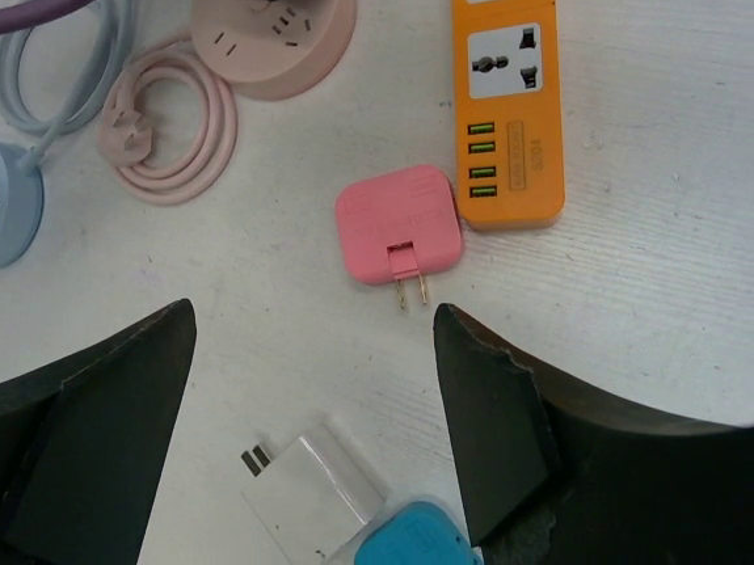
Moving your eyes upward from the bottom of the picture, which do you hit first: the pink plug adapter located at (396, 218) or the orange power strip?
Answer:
The pink plug adapter.
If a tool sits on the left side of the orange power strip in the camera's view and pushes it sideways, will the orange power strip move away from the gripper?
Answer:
Yes.
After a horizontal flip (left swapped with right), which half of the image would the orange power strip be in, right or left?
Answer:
Left.
